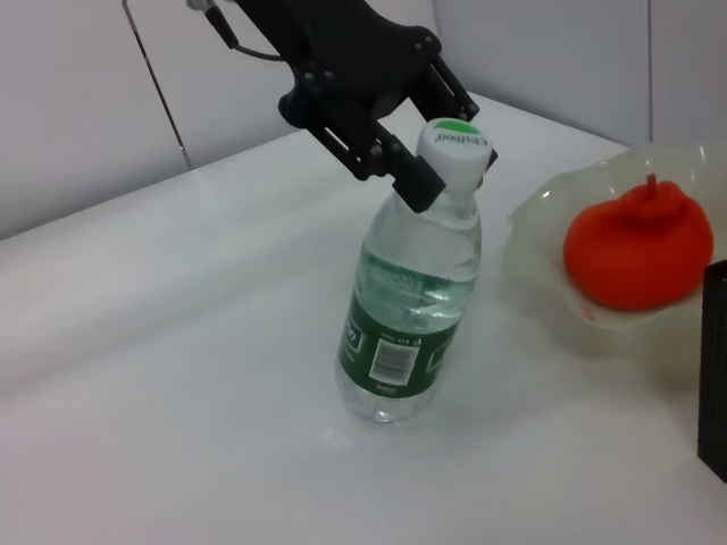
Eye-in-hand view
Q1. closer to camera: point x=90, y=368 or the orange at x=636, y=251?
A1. orange at x=636, y=251

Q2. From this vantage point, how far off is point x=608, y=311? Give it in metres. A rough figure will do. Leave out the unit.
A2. 0.44

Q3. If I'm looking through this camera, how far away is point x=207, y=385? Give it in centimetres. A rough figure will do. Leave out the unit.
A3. 48

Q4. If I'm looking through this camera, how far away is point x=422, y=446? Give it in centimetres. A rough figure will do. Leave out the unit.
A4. 39

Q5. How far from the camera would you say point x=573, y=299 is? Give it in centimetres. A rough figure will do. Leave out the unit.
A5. 41

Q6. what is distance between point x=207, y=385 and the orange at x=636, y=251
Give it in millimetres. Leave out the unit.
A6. 293

